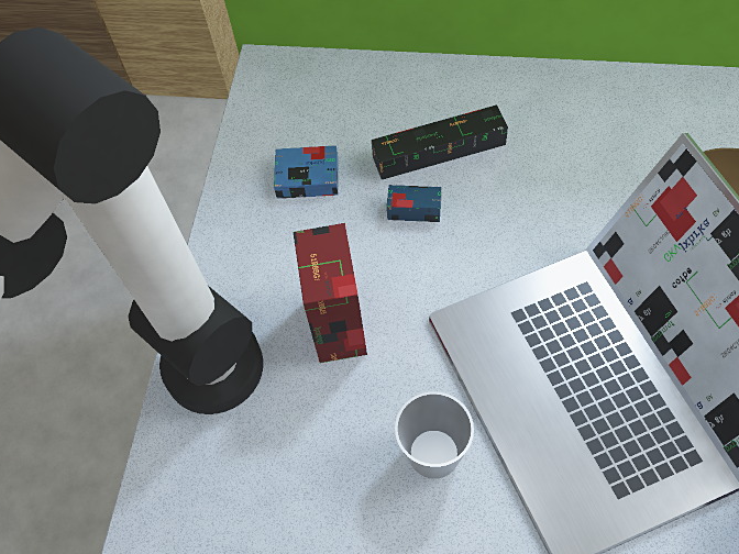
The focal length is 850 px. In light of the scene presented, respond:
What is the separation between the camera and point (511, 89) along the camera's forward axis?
1306 millimetres

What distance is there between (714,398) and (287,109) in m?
0.733

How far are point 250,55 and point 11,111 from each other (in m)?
0.791

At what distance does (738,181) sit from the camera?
118.4cm

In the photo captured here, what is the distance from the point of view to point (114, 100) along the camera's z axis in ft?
2.038

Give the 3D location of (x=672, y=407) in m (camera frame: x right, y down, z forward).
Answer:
(0.362, 0.156, 1.029)

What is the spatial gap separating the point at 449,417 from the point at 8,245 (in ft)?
1.706

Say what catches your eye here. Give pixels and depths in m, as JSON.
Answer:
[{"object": "box", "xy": [414, 203], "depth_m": 1.171}, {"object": "laptop", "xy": [650, 363], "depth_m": 1.058}]

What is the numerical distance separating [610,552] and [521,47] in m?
0.753

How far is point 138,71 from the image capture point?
2.279 metres

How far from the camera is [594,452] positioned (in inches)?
39.62

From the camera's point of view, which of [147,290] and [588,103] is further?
[588,103]

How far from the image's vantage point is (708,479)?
3.227ft

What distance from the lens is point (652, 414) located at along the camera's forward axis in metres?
1.025

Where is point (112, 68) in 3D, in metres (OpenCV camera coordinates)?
(-0.685, -0.555, 2.263)

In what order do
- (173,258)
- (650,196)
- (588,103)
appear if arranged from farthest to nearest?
(588,103), (650,196), (173,258)

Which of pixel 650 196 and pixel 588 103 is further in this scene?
pixel 588 103

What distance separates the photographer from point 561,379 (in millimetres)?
1054
